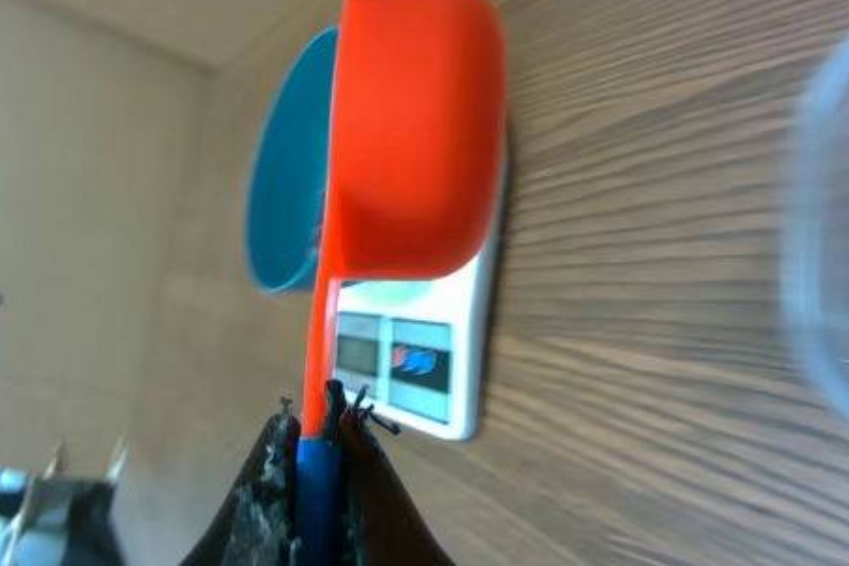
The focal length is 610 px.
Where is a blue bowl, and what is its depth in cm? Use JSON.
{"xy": [285, 218], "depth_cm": 44.6}
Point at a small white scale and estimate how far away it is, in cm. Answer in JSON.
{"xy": [409, 343], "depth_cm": 37.1}
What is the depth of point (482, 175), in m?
0.105
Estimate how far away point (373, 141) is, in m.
0.099
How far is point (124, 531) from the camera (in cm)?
91.6
